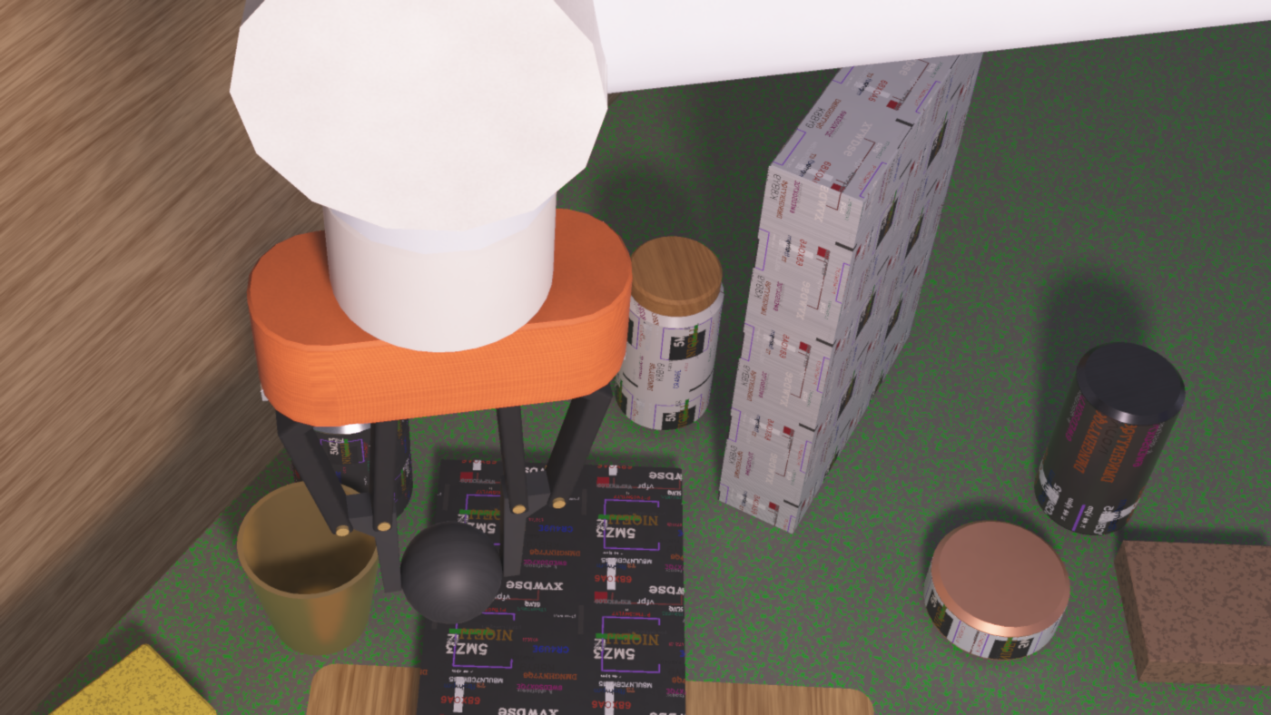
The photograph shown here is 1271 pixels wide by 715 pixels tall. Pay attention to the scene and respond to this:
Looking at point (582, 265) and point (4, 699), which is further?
point (4, 699)

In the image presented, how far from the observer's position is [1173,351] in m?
1.25

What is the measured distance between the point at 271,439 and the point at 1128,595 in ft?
2.39

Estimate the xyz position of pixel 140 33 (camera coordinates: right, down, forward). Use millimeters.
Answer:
(-308, -202, 1093)

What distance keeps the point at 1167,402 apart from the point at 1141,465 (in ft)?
0.16

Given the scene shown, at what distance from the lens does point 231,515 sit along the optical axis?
1109mm

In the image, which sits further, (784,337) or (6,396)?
(6,396)

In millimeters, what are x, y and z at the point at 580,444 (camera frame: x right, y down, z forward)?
(-20, 31, 628)

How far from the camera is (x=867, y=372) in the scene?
1136 millimetres

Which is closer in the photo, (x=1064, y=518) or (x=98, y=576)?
(x=1064, y=518)

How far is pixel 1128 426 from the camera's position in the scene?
1.05m

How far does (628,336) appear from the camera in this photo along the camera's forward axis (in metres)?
1.12

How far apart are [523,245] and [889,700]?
613mm

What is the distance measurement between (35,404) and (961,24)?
0.87 metres

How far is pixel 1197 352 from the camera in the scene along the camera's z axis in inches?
49.09

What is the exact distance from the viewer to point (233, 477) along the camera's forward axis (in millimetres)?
1448

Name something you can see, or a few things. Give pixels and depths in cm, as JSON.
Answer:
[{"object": "jar", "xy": [670, 333], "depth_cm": 109.3}, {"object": "box", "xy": [839, 272], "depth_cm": 94.3}]

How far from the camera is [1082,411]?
3.492 feet
